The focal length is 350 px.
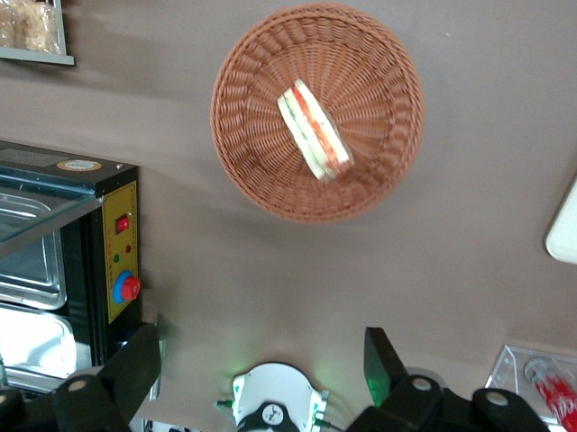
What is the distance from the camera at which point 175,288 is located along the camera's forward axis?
68.1cm

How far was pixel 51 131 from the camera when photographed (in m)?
0.593

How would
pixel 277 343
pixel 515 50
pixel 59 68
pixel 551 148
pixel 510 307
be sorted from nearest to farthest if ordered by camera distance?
1. pixel 515 50
2. pixel 551 148
3. pixel 59 68
4. pixel 510 307
5. pixel 277 343

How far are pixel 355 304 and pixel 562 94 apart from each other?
1.468ft

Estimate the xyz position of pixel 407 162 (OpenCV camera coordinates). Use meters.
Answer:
(0.161, -0.081, 0.484)

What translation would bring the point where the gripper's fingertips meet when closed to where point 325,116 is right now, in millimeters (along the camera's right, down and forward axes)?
(57, -187, 289)

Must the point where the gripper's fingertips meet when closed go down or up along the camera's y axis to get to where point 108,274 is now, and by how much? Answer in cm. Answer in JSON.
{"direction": "down", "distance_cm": 3.4}

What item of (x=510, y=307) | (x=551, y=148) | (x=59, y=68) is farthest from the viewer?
(x=510, y=307)

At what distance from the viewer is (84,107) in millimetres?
570

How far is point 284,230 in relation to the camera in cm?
60.8

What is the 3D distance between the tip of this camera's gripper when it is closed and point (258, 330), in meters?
0.558

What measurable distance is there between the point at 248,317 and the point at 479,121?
1.708 feet

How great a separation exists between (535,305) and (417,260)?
8.67 inches

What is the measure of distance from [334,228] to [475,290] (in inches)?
10.66

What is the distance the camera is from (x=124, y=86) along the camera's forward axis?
21.65 inches

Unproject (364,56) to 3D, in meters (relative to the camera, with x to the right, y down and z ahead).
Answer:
(0.102, -0.228, 0.481)

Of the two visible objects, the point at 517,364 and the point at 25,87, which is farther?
the point at 517,364

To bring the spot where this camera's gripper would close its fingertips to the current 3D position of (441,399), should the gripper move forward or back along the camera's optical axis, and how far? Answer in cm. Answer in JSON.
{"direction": "back", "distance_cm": 6.5}

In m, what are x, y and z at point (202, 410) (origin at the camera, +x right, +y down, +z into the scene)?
(-0.203, 0.437, 0.797)

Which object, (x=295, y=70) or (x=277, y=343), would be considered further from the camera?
(x=277, y=343)

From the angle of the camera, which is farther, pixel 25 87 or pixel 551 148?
pixel 25 87

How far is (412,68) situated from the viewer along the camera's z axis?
1.446 feet

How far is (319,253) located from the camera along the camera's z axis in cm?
61.6

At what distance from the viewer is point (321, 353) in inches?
27.36

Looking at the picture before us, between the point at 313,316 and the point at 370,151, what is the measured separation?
328mm

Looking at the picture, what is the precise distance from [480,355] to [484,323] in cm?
7.1

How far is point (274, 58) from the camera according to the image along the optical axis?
0.497 m
